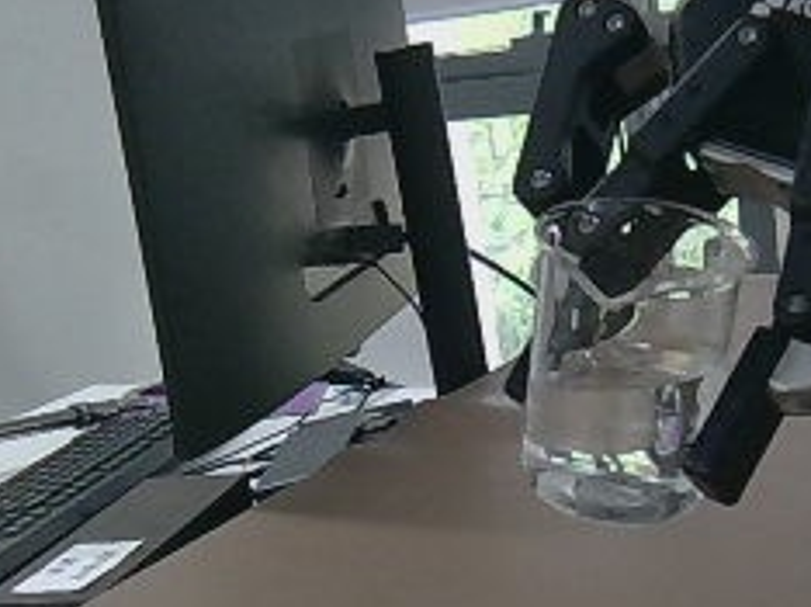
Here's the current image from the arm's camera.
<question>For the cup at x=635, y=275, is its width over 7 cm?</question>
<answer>Nope</answer>
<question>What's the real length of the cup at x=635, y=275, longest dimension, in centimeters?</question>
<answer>7.1</answer>
